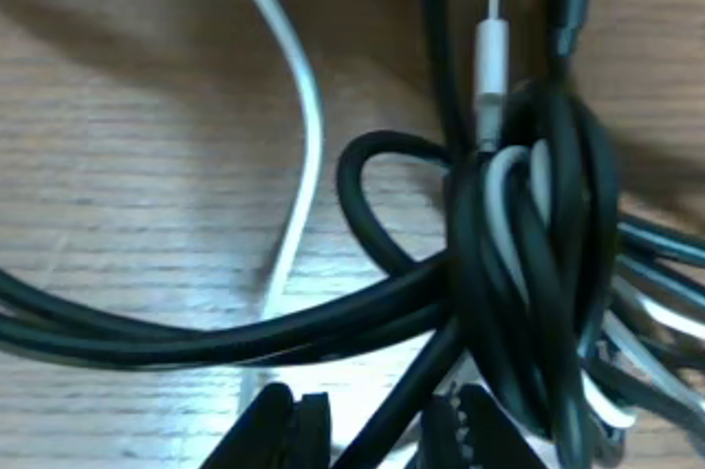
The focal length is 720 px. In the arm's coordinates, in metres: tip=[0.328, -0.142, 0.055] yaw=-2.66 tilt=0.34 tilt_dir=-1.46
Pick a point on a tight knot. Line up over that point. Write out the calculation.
Tight knot: at (536, 260)
Spot straight below the gripper: (335, 284)
Offset right in the image ~ 0.022 m
Offset up in the image ~ 0.021 m
Image right, in the arm's axes = (cos(yaw), sin(yaw)) = (cos(-2.66), sin(-2.66)) = (-0.886, -0.463)
Image up, in the arm's axes = (-sin(yaw), cos(yaw)) = (0.463, -0.886)
Move = offset right * image right + offset up * image up = 0.022 * (-0.886, -0.463) + 0.021 * (0.463, -0.886) = (-0.010, -0.029) m
Target = tip + move = (0.328, -0.142) + (-0.010, -0.029) = (0.318, -0.171) m
Distance to move = sqrt((-0.010)**2 + (-0.029)**2) = 0.031 m
Lined up before the move (within 0.02 m)? 0.031 >= 0.02, so no
